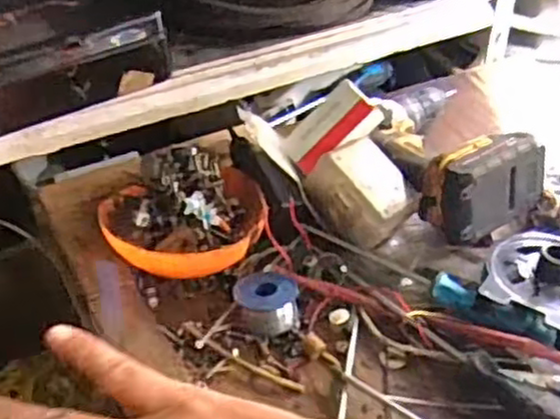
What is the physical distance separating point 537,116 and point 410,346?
0.399 m

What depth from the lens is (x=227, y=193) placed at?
2.337 feet

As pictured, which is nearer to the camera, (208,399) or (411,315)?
(208,399)

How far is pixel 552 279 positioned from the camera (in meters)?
0.635

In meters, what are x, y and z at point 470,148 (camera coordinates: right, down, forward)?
(0.172, -0.055, 0.666)

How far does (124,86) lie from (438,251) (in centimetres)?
34.3

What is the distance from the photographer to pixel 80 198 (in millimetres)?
717

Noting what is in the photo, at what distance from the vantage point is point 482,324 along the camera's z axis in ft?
2.048

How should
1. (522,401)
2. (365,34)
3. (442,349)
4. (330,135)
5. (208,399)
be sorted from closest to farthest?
(208,399), (522,401), (442,349), (330,135), (365,34)

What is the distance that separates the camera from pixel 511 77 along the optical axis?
3.106 ft

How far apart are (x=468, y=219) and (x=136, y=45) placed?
0.353m

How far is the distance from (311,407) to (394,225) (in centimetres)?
18.3

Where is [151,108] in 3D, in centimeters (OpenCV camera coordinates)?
(-13.4, -10.7, 79.4)

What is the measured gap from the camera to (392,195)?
68.0cm

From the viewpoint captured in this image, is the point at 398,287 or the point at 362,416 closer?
the point at 362,416

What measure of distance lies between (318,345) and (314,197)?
0.487 feet

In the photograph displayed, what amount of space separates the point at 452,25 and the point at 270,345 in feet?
1.649

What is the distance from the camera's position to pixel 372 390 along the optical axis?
1.934 feet

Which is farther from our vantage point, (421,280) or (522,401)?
(421,280)

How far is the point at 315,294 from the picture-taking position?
0.666 meters

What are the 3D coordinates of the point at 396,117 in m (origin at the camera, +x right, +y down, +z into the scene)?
(0.125, -0.099, 0.795)

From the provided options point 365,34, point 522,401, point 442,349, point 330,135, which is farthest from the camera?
point 365,34

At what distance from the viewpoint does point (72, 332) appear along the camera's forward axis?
33.0 cm
